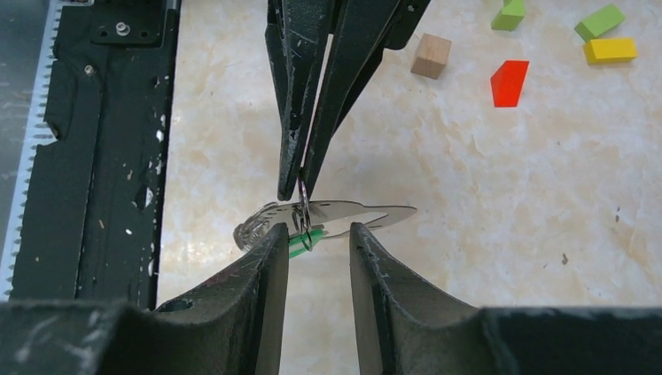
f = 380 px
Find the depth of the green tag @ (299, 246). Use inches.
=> 6.6 in from the camera.
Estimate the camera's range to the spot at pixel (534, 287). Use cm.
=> Approximately 36.1 cm.
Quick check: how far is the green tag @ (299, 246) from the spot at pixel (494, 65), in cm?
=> roughly 35.4 cm
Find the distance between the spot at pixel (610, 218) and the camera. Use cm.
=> About 38.3 cm.
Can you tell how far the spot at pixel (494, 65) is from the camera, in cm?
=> Roughly 41.8 cm.
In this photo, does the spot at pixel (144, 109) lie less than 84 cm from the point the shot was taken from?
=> yes
